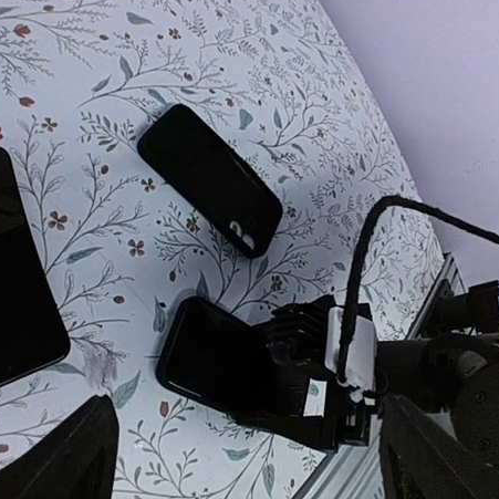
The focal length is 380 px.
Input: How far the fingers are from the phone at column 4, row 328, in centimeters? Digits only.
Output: 16.7
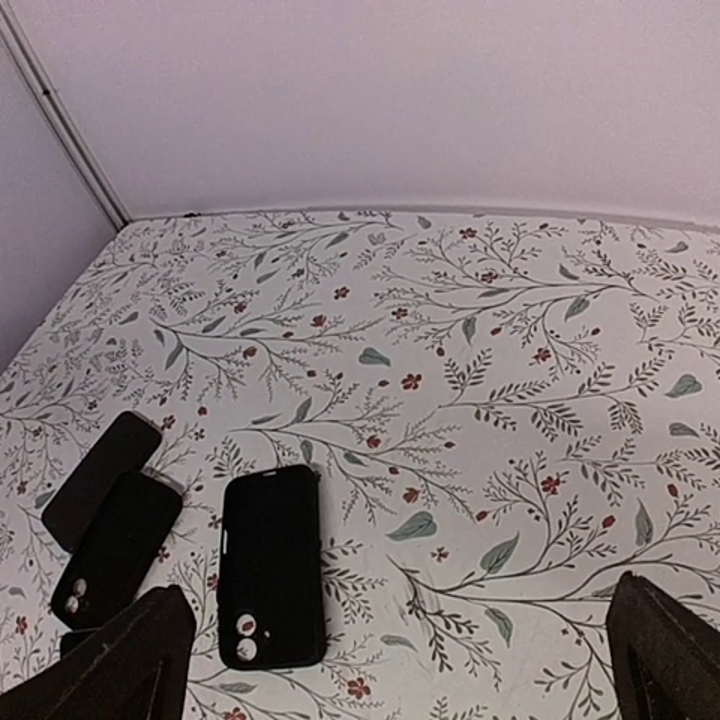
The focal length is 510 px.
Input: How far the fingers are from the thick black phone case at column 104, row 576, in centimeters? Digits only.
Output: 37.4
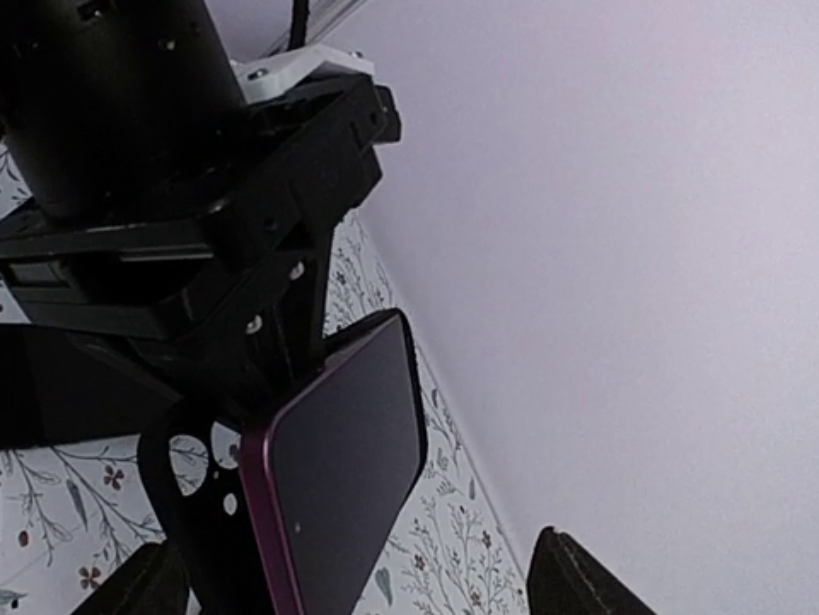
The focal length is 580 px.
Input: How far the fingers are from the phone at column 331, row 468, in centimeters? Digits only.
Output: 5.5
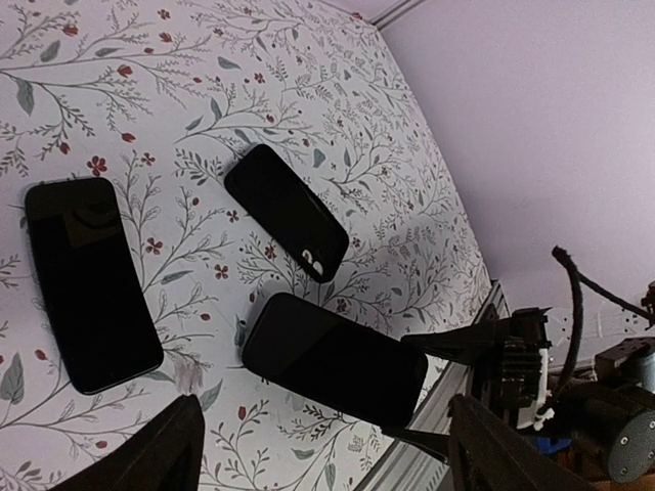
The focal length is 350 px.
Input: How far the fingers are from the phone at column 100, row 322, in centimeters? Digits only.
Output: 18.0
